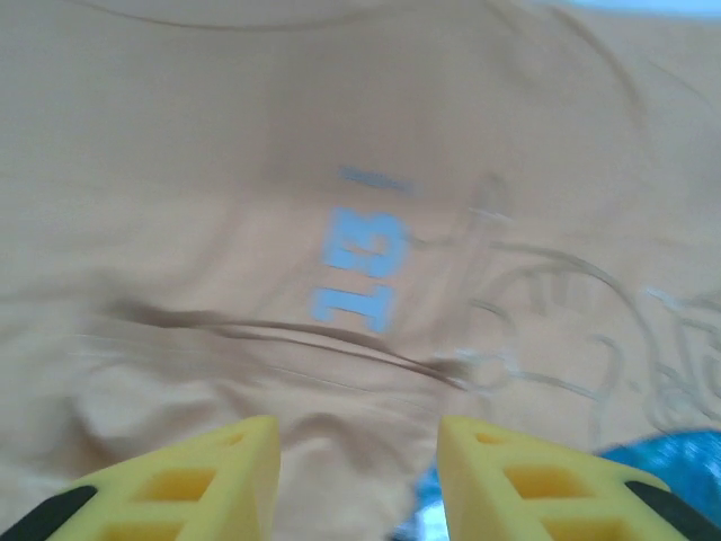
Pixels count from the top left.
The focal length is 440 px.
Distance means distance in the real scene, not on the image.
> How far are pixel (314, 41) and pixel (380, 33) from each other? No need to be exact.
roughly 23 mm
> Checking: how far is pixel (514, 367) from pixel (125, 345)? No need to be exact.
Around 152 mm, point to point.
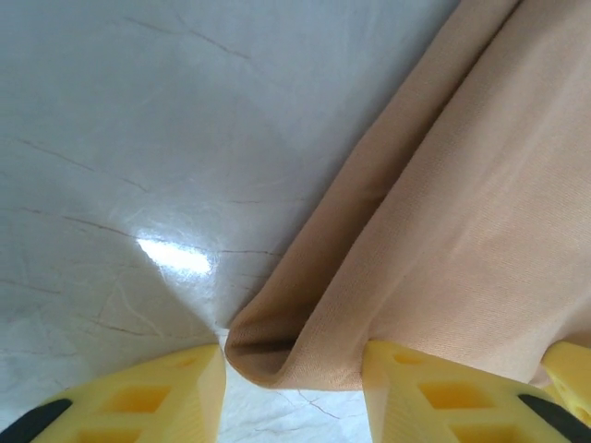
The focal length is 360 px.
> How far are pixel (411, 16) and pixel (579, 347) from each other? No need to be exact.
roughly 185 mm
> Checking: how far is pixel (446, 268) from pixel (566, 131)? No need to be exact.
Around 48 mm, point to point.
